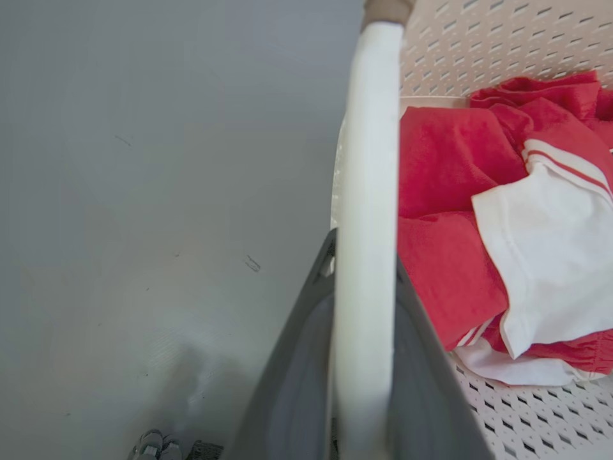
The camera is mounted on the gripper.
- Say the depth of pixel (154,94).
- 0.366 m
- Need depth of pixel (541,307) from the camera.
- 0.155 m
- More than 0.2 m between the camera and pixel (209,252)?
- yep
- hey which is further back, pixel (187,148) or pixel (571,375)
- pixel (187,148)
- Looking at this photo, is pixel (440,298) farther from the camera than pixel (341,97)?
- nope
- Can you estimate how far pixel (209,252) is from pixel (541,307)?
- 0.336 m
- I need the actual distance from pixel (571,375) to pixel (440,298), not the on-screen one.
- 0.124 m
